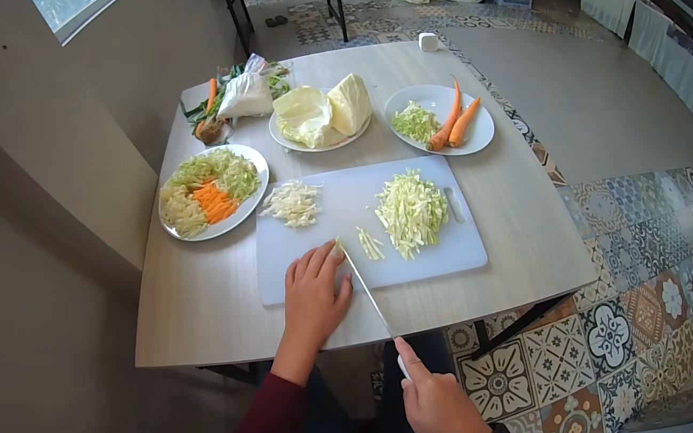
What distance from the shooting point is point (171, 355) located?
422mm

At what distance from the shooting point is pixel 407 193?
509 mm

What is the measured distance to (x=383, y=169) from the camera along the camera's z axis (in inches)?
22.78

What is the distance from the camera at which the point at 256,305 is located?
1.511 ft

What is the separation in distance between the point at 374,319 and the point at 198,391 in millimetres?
678

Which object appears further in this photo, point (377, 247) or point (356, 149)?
point (356, 149)

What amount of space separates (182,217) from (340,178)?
0.946 ft

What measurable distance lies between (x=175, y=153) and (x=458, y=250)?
0.649 metres

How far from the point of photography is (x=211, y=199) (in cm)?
55.1

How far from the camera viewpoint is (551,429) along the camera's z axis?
0.834m

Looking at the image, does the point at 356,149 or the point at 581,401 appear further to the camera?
the point at 581,401

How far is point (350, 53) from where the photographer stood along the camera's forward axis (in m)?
0.871

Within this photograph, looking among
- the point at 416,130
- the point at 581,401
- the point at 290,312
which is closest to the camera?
the point at 290,312

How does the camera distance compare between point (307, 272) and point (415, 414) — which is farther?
point (307, 272)

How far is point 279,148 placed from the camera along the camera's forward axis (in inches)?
25.46

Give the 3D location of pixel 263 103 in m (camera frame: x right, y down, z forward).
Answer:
(-0.176, -0.258, 0.687)

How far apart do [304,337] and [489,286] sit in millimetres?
281

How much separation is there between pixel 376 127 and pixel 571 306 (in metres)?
1.129

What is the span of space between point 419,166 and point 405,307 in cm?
26.1

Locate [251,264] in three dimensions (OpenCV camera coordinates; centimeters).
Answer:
(-15.0, 7.5, 49.9)

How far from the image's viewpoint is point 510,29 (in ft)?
8.436

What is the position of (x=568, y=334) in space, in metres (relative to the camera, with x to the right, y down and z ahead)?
(0.906, 0.423, 1.021)

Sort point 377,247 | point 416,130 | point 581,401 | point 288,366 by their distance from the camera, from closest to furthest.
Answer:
1. point 288,366
2. point 377,247
3. point 416,130
4. point 581,401
